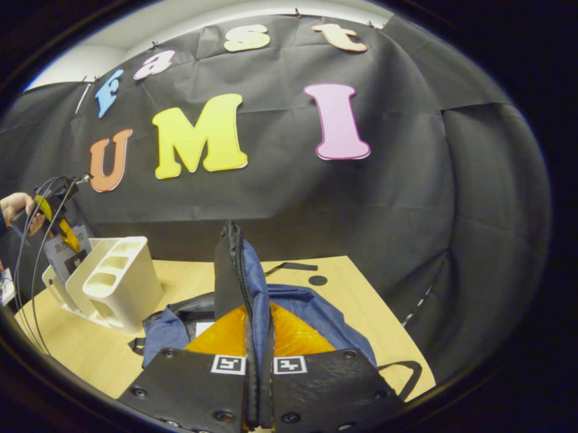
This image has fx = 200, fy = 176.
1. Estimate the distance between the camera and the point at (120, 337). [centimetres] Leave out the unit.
22.5
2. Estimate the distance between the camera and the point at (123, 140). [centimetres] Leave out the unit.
56.8
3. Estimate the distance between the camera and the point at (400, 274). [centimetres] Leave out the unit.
62.3
